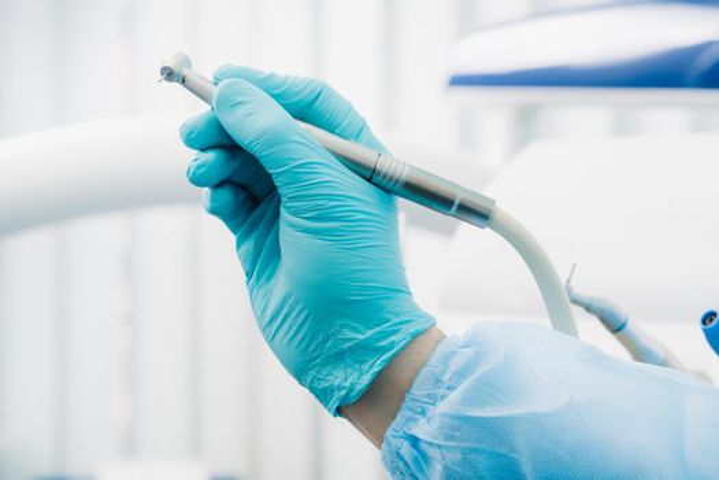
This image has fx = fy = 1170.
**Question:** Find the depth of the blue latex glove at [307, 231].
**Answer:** 0.524 m.

